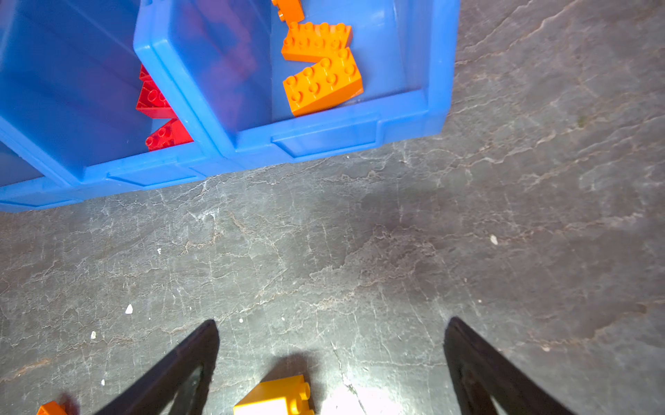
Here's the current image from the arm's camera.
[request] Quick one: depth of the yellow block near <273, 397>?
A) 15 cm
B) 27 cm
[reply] A
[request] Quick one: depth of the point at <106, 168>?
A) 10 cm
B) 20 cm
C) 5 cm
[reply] B
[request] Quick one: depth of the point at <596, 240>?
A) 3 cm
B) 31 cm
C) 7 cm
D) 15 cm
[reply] D
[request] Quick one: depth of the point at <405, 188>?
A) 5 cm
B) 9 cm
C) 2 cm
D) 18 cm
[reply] D
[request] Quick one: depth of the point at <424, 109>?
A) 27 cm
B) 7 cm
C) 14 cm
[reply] C
